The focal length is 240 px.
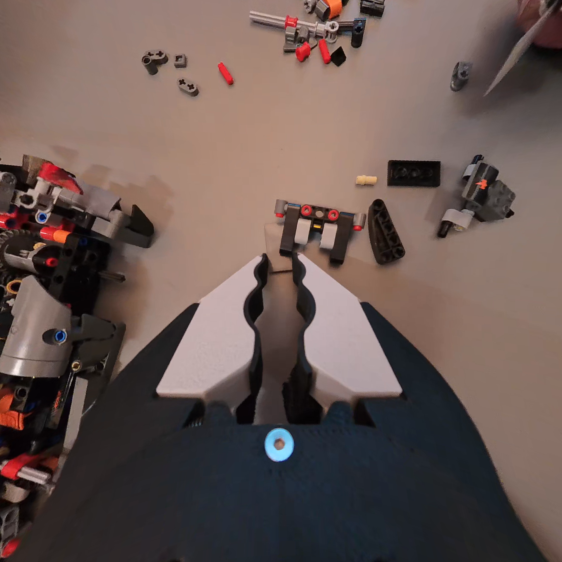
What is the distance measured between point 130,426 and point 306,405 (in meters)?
0.112

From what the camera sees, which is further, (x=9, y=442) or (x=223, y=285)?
(x=9, y=442)

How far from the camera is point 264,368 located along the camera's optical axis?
150 millimetres

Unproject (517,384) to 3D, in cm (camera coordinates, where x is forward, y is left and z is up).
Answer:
(14.1, -14.1, -6.2)

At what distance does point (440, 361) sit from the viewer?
0.144 metres

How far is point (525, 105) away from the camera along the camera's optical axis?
0.154 metres

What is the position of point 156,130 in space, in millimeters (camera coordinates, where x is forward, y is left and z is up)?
(168, 88, 107)

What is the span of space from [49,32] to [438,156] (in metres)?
0.300

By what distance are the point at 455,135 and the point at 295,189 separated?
11.1 centimetres

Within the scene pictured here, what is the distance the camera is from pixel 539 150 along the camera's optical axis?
15.2 cm

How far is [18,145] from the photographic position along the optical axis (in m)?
0.172

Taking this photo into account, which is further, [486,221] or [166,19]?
[166,19]

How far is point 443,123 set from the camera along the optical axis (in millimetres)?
157

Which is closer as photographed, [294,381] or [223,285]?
[223,285]

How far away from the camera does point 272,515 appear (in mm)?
40

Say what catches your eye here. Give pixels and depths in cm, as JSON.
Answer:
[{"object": "small black sub-assy", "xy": [318, 229], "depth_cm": 14.6}, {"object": "table", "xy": [243, 145], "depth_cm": 16.3}]

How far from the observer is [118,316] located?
6.19 inches

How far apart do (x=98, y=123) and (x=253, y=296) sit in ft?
0.604
